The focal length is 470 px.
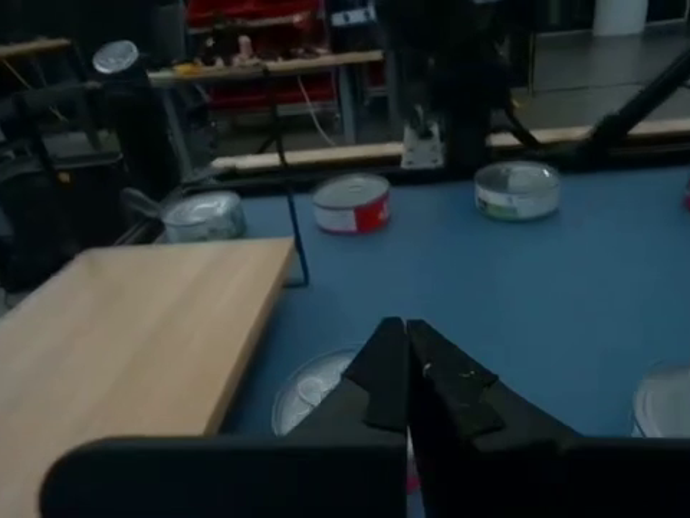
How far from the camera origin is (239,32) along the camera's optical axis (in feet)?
8.900

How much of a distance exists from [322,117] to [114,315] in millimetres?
3375

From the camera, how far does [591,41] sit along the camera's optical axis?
526.9 cm

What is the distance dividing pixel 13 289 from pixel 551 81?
417.9 centimetres

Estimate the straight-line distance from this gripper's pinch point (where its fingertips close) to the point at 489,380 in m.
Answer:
0.037

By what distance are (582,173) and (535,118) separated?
298.5cm

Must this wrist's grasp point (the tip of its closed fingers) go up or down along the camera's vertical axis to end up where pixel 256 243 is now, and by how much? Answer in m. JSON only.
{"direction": "up", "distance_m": 0.032}

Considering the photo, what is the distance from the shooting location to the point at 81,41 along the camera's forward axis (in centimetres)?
333.9

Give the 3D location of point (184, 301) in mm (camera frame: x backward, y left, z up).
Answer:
(-329, 111, -30)

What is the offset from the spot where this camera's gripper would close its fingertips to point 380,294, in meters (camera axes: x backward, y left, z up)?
(-0.268, -0.013, -0.009)

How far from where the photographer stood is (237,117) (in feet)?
12.811

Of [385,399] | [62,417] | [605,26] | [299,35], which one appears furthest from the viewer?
[605,26]

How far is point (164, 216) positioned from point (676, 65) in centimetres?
55.9

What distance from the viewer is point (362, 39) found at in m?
0.412

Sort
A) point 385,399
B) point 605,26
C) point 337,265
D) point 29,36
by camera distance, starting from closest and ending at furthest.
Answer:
1. point 385,399
2. point 337,265
3. point 29,36
4. point 605,26

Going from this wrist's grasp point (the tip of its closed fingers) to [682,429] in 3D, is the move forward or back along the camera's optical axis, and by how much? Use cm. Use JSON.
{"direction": "forward", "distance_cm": 9.2}

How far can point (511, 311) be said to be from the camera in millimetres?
335

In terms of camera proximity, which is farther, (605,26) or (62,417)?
(605,26)

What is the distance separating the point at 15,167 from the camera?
2.141 m

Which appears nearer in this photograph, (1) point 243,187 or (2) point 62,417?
(2) point 62,417

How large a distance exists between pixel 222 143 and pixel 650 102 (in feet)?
11.818

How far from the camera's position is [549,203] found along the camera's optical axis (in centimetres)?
43.9

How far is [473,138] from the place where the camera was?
1.762 ft

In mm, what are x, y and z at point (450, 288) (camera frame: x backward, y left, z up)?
(-369, -85, -24)

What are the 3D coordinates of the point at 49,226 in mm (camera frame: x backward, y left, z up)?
(-2140, 1319, 144)

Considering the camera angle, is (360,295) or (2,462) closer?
(2,462)

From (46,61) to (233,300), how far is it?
3901mm
